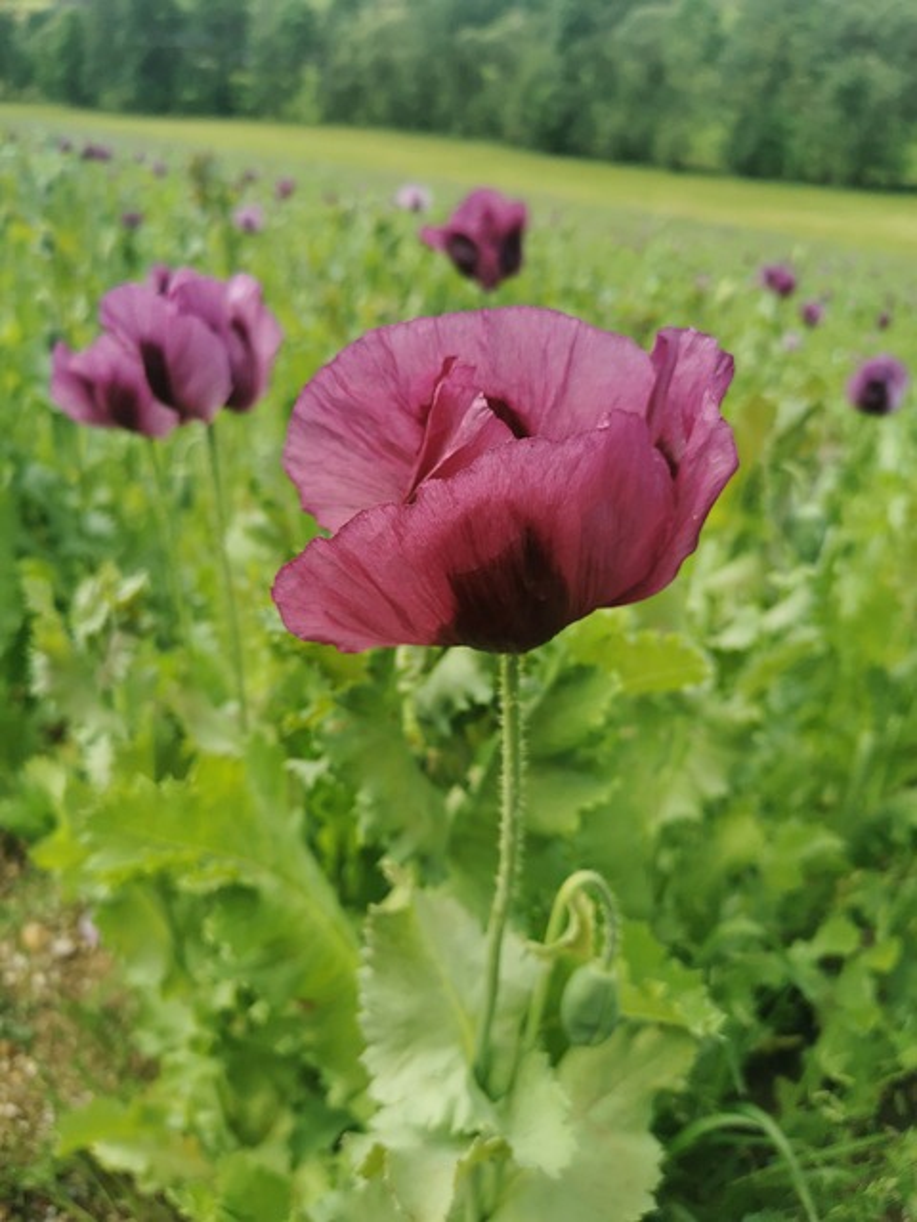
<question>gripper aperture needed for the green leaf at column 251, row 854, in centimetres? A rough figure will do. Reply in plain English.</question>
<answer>I'd put it at 5 cm.</answer>
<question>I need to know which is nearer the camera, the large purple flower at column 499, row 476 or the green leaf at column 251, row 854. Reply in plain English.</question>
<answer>The large purple flower is nearer.</answer>
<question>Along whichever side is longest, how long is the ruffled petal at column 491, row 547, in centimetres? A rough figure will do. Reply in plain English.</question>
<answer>Probably 8 cm.</answer>
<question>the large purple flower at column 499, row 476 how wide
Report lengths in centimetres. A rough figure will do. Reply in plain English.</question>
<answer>Looks like 9 cm.</answer>
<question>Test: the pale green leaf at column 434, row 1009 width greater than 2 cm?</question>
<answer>Yes.</answer>
